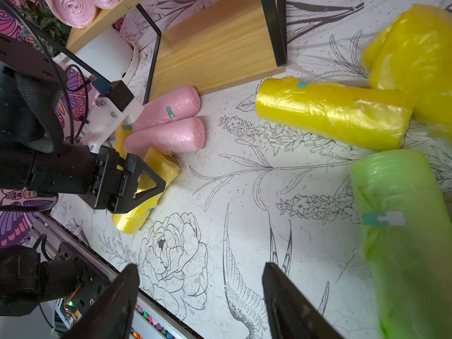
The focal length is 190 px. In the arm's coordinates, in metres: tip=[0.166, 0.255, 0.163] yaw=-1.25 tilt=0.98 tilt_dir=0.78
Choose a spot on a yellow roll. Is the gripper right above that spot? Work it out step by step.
Yellow roll: pixel (361, 117)
Spot straight below the gripper: (276, 260)
Gap right in the image ≈ 0.100 m
Gap up in the image ≈ 0.114 m
Image right, in the arm's axes = (cos(yaw), sin(yaw)) = (cos(-1.25), sin(-1.25)) = (0.315, -0.949)
Image up, in the arm's axes = (-sin(yaw), cos(yaw)) = (0.949, 0.315)
Move = gap right × image right + gap up × image up = 0.100 × (0.315, -0.949) + 0.114 × (0.949, 0.315) = (0.140, -0.059) m
New position = tip + move = (0.166, 0.255) + (0.140, -0.059) = (0.306, 0.196) m
Length of the move = √(0.140² + (-0.059)²) = 0.152 m
Lined up (within 0.02 m)? 0.152 ≥ 0.02, so no
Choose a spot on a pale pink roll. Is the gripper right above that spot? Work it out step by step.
Pale pink roll: pixel (179, 137)
Spot straight below the gripper: (276, 260)
Gap right in the image ≈ -0.111 m
Gap up in the image ≈ 0.159 m
Image right, in the arm's axes = (cos(yaw), sin(yaw)) = (cos(-1.25), sin(-1.25)) = (0.315, -0.949)
Image up, in the arm's axes = (-sin(yaw), cos(yaw)) = (0.949, 0.315)
Move = gap right × image right + gap up × image up = -0.111 × (0.315, -0.949) + 0.159 × (0.949, 0.315) = (0.116, 0.155) m
New position = tip + move = (0.166, 0.255) + (0.116, 0.155) = (0.282, 0.410) m
Length of the move = √(0.116² + 0.155²) = 0.194 m
Lined up (within 0.02 m)? 0.194 ≥ 0.02, so no
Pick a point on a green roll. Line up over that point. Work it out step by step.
Green roll: pixel (410, 249)
Spot straight below the gripper: (276, 260)
Gap right in the image ≈ 0.103 m
Gap up in the image ≈ 0.012 m
Image right, in the arm's axes = (cos(yaw), sin(yaw)) = (cos(-1.25), sin(-1.25)) = (0.315, -0.949)
Image up, in the arm's axes = (-sin(yaw), cos(yaw)) = (0.949, 0.315)
Move = gap right × image right + gap up × image up = 0.103 × (0.315, -0.949) + 0.012 × (0.949, 0.315) = (0.044, -0.094) m
New position = tip + move = (0.166, 0.255) + (0.044, -0.094) = (0.210, 0.161) m
Length of the move = √(0.044² + (-0.094)²) = 0.104 m
Lined up to begin with (within 0.02 m)? 0.104 ≥ 0.02, so no
